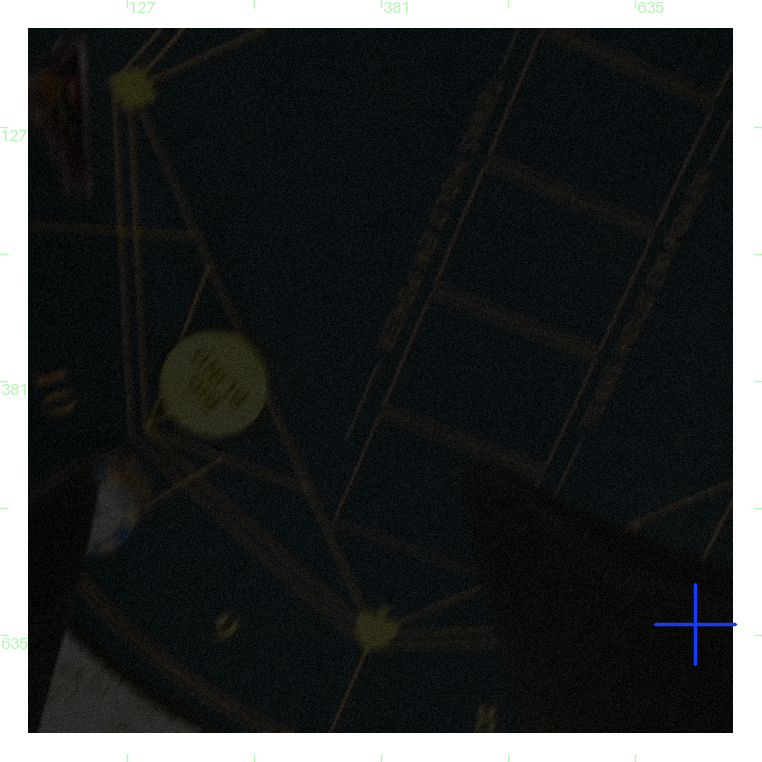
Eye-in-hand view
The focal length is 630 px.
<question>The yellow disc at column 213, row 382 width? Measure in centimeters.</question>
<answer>5.1 cm</answer>
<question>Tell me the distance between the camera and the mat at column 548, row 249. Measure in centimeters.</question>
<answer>29.8 cm</answer>
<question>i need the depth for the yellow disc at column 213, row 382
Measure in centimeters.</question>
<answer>29.8 cm</answer>
